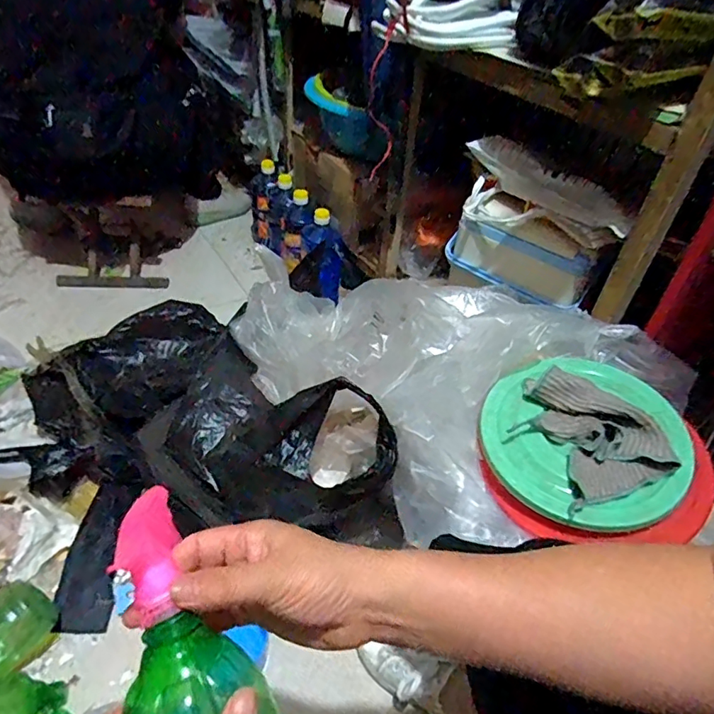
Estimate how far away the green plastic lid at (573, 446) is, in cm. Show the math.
Opposite edges: (479, 444), (693, 444)
Actual span ~ 24.0 cm
Apparent span = 693 - 479 = 214 px
Focal length ~ 500 px
Distance from the camera = focal length * actual span / apparent span = 500 * 24.0 / 214 = 56.1 cm
